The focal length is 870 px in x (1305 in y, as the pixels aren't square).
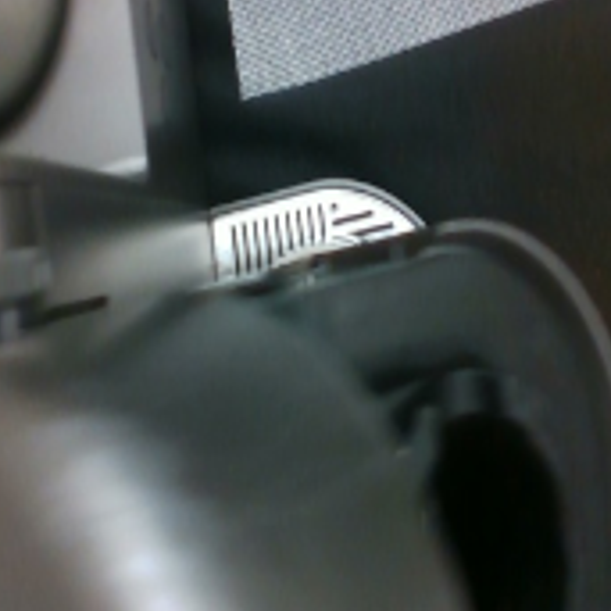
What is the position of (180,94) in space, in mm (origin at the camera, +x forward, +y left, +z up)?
(422, 60, 67)

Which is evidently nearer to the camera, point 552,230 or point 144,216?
point 144,216

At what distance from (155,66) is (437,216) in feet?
0.540

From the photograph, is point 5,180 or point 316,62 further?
point 316,62

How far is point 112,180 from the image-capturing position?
0.969ft

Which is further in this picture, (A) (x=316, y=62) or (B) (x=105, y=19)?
(A) (x=316, y=62)

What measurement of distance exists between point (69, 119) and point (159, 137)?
3.9cm

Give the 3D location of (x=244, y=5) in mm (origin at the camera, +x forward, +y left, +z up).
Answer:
(468, 32, 106)

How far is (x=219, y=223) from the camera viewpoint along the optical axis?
17.77 inches

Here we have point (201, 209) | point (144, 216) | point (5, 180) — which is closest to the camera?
point (5, 180)

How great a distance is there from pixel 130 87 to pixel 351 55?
0.159 m

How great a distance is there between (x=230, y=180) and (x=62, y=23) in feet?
0.463

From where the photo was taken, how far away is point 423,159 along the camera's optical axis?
462mm

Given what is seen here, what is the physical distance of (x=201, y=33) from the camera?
469 mm

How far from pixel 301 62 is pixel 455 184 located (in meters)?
0.091

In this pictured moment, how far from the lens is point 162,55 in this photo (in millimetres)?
388

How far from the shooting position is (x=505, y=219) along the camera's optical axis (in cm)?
45.9

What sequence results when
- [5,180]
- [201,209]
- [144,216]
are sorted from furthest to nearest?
[201,209], [144,216], [5,180]

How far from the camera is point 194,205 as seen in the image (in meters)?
0.423

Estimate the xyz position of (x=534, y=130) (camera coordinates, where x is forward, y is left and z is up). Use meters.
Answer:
(0.457, -0.117, 0.060)

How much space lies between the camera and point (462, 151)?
0.460 meters

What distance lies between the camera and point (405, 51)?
0.461 meters

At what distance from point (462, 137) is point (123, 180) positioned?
0.210 meters
